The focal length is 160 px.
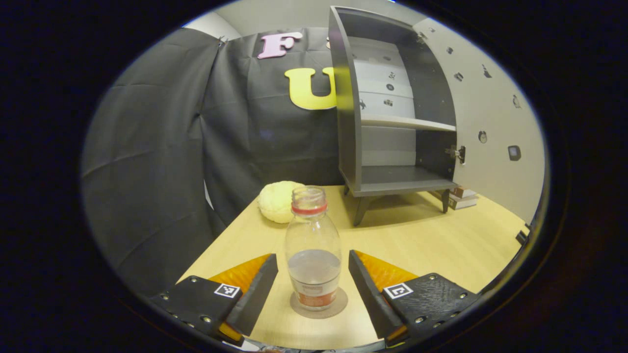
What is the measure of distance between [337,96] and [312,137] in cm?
25.9

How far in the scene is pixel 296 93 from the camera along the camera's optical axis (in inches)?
27.41

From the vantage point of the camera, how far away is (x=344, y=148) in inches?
21.87

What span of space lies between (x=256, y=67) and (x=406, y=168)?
101.7cm

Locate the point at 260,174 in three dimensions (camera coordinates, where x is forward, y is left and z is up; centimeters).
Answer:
(79.6, 28.3, 2.4)

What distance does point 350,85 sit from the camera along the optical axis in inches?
13.36

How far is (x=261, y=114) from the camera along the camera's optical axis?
2.322ft

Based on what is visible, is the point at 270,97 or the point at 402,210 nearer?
the point at 402,210

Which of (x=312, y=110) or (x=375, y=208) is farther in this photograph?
(x=312, y=110)

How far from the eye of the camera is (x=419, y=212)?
1.567ft

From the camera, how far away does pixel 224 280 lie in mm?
79

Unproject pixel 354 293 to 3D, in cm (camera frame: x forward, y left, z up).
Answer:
(21.6, -7.8, -25.0)

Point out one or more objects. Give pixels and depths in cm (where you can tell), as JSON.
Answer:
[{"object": "round grey coaster", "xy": [319, 314]}, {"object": "table", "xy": [431, 235], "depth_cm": 34.1}, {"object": "clear plastic bottle", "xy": [313, 250]}, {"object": "dark grey cabinet", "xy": [392, 113], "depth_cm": 59.0}]

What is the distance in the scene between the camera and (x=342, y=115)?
0.528m

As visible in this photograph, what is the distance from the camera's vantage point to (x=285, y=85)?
69.0 cm

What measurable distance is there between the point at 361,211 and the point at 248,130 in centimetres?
68.5

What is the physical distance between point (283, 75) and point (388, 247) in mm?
989

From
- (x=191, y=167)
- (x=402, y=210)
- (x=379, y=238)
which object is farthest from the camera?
(x=191, y=167)
